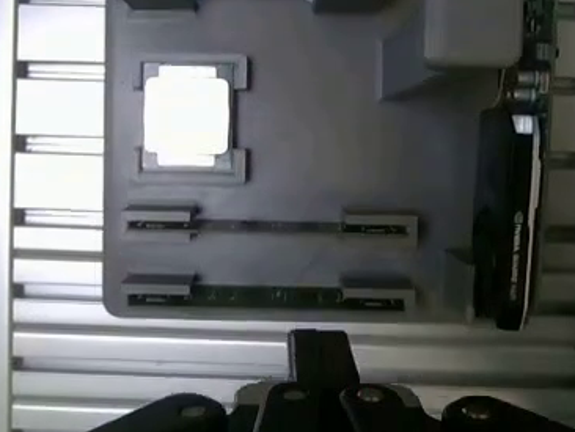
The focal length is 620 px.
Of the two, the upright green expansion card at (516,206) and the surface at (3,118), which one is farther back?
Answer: the surface at (3,118)
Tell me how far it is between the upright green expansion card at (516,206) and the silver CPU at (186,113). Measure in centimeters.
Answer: about 15.8 centimeters
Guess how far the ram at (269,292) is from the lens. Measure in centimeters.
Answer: about 32.6 centimeters
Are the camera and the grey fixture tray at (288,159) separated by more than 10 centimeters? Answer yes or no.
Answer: yes
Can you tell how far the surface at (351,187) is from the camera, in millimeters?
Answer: about 320 millimeters
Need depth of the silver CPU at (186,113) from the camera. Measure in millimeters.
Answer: about 302 millimeters
